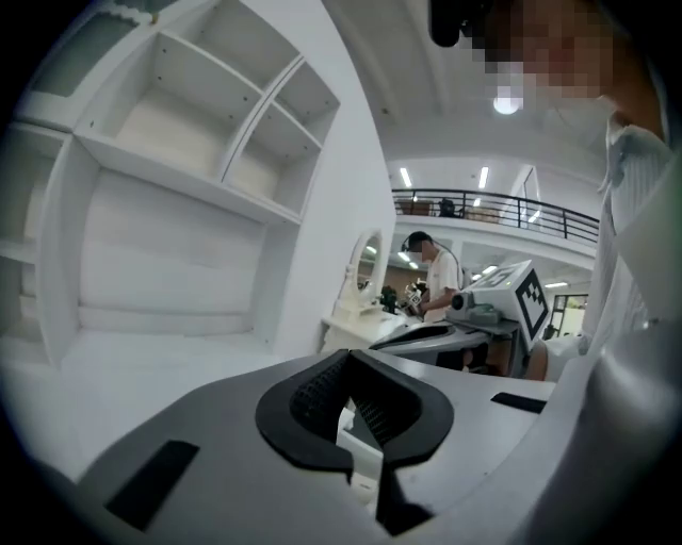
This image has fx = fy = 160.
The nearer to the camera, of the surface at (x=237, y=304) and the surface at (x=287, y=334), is the surface at (x=237, y=304).
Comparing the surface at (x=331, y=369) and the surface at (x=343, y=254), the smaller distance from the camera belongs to the surface at (x=331, y=369).
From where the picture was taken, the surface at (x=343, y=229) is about 118.3 centimeters away.
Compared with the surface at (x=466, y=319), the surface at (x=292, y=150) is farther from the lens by 43.3 centimeters.
